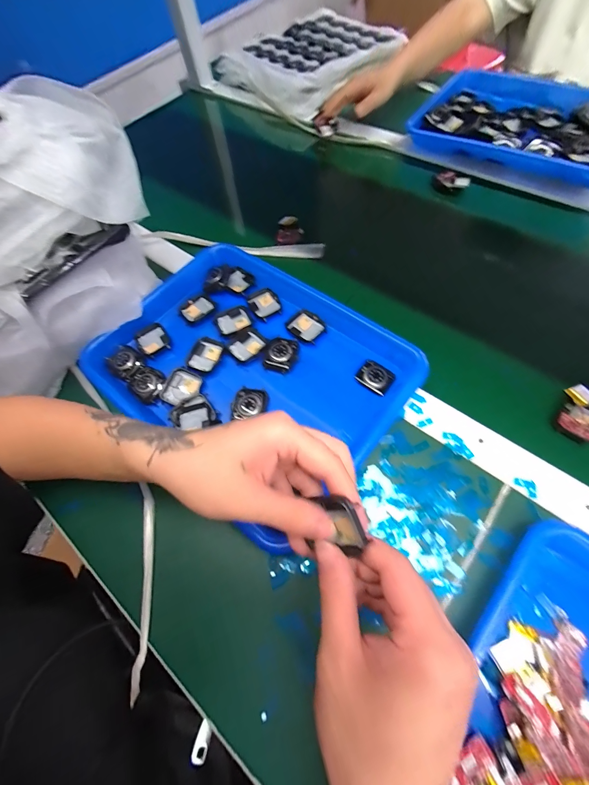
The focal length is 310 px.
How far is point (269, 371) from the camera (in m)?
0.328
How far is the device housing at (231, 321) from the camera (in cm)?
38.8
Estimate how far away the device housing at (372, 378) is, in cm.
33.7
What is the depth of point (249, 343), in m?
0.363
